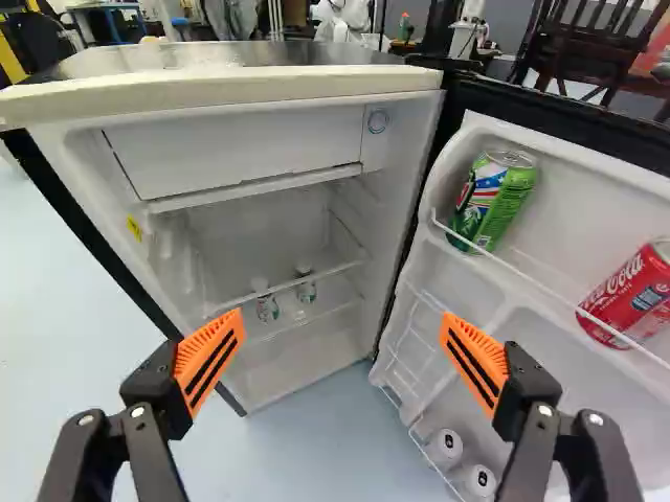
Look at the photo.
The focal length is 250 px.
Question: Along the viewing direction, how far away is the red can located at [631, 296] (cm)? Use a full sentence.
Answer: Relative to the camera, the red can located at [631, 296] sits at a depth of 20.9 cm.

